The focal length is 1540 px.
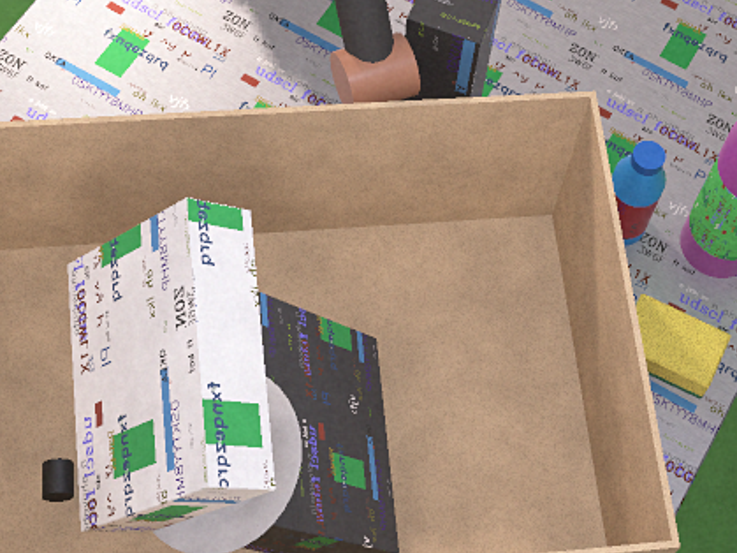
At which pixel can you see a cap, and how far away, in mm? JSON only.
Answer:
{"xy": [57, 479], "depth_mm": 1336}

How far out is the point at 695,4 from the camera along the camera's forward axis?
63.71 inches

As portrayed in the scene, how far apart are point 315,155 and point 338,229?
5.68 inches

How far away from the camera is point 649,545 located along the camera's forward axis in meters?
1.135

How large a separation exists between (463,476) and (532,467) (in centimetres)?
6.3

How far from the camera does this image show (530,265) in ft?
4.833

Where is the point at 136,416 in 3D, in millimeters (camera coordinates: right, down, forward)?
(-170, 103, 1147)

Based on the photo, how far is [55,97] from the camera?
5.027ft

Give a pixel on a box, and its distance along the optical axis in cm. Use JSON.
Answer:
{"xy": [452, 30], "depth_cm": 134.9}

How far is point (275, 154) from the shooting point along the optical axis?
1341 mm

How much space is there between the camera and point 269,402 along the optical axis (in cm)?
121.0

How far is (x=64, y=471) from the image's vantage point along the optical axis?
134.1 centimetres

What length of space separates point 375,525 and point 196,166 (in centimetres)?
34.6

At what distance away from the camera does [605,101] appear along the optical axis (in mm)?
1561

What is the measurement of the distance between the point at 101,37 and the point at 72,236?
9.27 inches

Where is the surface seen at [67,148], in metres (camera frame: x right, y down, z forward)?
(-0.250, -0.107, 1.302)
